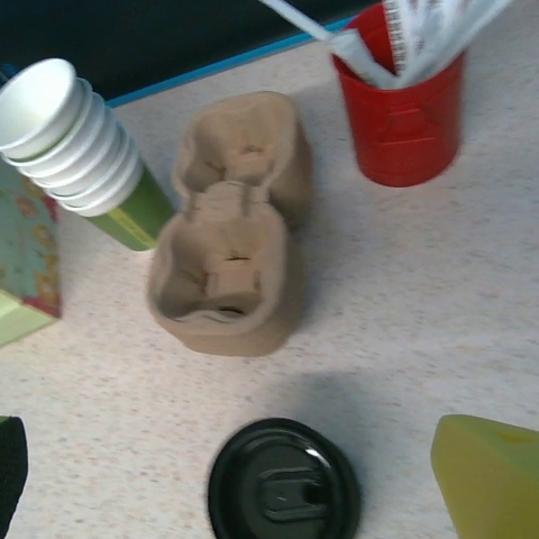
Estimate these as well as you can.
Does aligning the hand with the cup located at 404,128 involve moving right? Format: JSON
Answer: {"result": true}
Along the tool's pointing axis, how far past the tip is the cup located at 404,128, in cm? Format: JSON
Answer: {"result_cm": 27.1}
